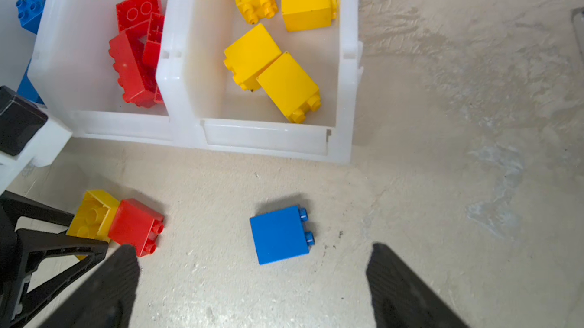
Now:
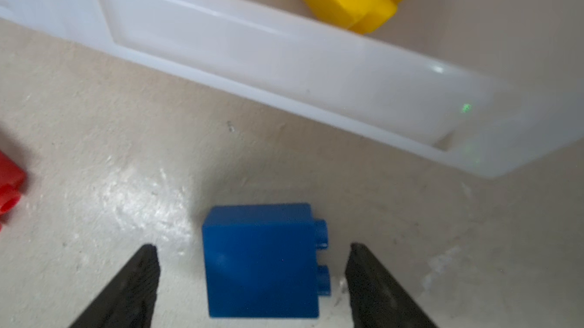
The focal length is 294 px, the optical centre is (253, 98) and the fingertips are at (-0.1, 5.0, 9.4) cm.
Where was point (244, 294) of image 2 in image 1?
[274, 251]
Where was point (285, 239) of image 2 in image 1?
[286, 217]
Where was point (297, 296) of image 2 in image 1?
[298, 246]
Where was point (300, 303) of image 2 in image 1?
[300, 249]
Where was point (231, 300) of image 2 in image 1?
[268, 255]
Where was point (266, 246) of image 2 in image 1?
[279, 222]
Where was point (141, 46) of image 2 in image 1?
[217, 143]
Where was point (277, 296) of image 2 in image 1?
[288, 247]
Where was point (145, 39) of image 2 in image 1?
[218, 140]
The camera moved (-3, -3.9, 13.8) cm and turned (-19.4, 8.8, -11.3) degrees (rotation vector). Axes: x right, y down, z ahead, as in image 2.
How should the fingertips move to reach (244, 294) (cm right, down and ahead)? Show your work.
In image 1: (274, 251)
Lens distortion: small
Corrected for the turn = (274, 251) rotated by (19.4, -8.8, 11.3) degrees = (211, 138)
Parallax in y = 138 - 294 = -156 px
Pixels from centre = 138 - 98 = 40 px
Depth = (focal length * move down - pixels from centre * move ahead) / parallax = (294 * (-3.9) - 40 * 13.8) / (-156) = (-1146.6 - 552) / (-156) = -1698.6 / (-156) = 10.9 cm
Right of the camera ≈ -0.3 cm
Down from the camera ≈ 6.8 cm
From the fingertips = (right, down, depth) - fingertips = (-0.3, 6.8, 10.9) - (-0.1, 5.0, 9.4) = (-0.2, 1.8, 1.5) cm
Between the fingers? no
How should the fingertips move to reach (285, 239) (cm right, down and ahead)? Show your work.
In image 1: (286, 217)
Lens distortion: small
Corrected for the turn = (286, 217) rotated by (19.4, -8.8, 11.3) degrees = (227, 111)
Parallax in y = 111 - 239 = -128 px
Pixels from centre = 111 - 98 = 13 px
Depth = (focal length * move down - pixels from centre * move ahead) / parallax = (294 * (-3.9) - 13 * 13.8) / (-128) = (-1146.6 - 179.4) / (-128) = -1326 / (-128) = 10.4 cm
Right of the camera ≈ 1.1 cm
Down from the camera ≈ 4.7 cm
From the fingertips = (right, down, depth) - fingertips = (1.1, 4.7, 10.4) - (-0.1, 5.0, 9.4) = (1.2, -0.3, 1.0) cm
Between the fingers? maybe
